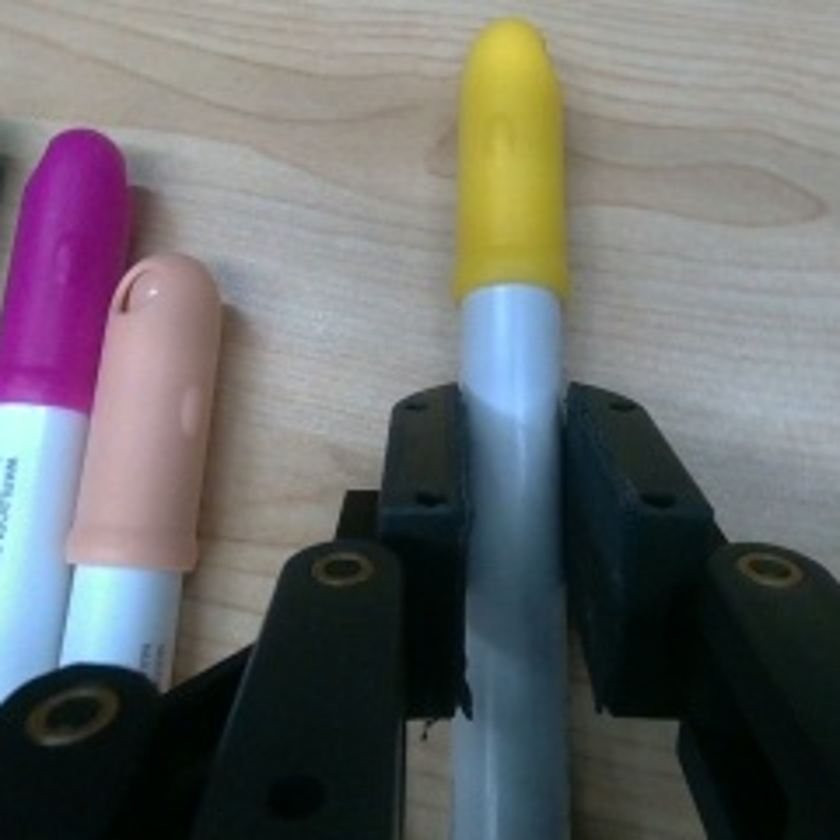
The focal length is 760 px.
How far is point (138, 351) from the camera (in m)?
0.109
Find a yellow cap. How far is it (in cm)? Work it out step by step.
Position in the image: (512, 190)
Edges: (460, 159), (561, 159)
Span in pixels = 561 − 460 = 101 px
Actual span ≈ 1.3 cm
Distance from the camera = focal length × actual span ÷ span in pixels = 760 × 1.3 ÷ 101 = 9.8 cm
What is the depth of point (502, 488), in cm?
9.0
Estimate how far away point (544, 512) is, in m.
0.090
